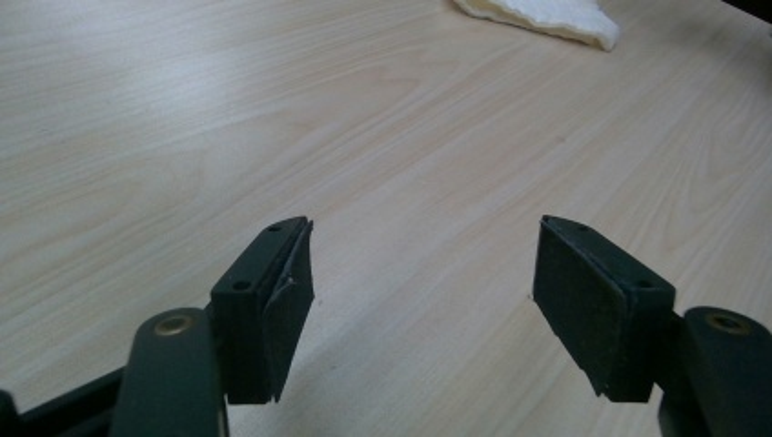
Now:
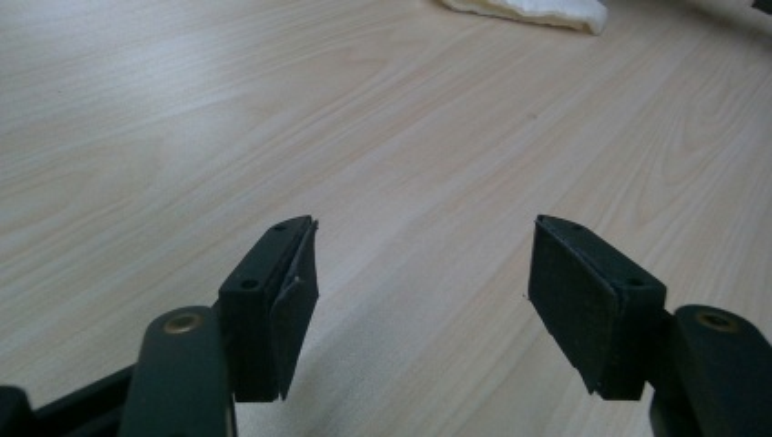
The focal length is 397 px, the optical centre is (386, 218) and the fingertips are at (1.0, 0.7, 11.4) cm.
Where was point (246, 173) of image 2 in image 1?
[287, 187]
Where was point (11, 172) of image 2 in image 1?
[66, 179]
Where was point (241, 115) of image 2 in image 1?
[281, 130]
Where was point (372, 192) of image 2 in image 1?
[408, 209]
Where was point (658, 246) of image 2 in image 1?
[687, 272]
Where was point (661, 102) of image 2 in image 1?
[686, 129]
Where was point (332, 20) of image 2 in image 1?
[365, 39]
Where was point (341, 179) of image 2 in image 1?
[378, 196]
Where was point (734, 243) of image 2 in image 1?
[763, 272]
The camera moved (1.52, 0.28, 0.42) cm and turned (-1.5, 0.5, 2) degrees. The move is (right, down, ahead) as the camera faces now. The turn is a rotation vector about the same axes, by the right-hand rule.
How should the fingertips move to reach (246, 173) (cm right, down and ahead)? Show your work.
In image 1: (287, 187)
Lens distortion: small
With the camera's turn undone = (287, 187) rotated by (1.5, -0.5, -2) degrees = (282, 180)
Disparity in x = 282 - 246 = 36 px
Pixels from centre = 282 - 386 = -104 px
Depth = (focal length * move right - pixels from centre * move ahead) / disparity = (397 * 1.52 - (-104) * 0.42) / 36 = (603.44 - (-43.68)) / 36 = 647.12 / 36 = 18.0 cm
Right of the camera = (x - centre x) * depth / focal length = (246 - 386) * 18.0 / 397 = -6.3 cm
Down from the camera = (y - centre y) * depth / focal length = (173 - 218) * 18.0 / 397 = -2.0 cm
From the fingertips = (right, down, depth) - fingertips = (-6.3, -2.0, 18.0) - (1.0, 0.7, 11.4) = (-7.3, -2.7, 6.6) cm
Between the fingers? no
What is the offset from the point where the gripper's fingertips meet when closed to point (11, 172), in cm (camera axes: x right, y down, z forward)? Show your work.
In image 1: (66, 179)
Lens distortion: small
With the camera's turn undone = (66, 179) rotated by (1.5, -0.5, -2) degrees = (58, 180)
Disparity in x = 58 - 11 = 47 px
Pixels from centre = 58 - 386 = -328 px
Depth = (focal length * move right - pixels from centre * move ahead) / disparity = (397 * 1.52 - (-328) * 0.42) / 47 = (603.44 - (-137.76)) / 47 = 741.2 / 47 = 15.8 cm
Right of the camera ~ -15.1 cm
Down from the camera ~ -1.9 cm
From the fingertips = (right, down, depth) - fingertips = (-15.1, -1.9, 15.8) - (1.0, 0.7, 11.4) = (-16.1, -2.6, 4.4) cm
Between the fingers? no
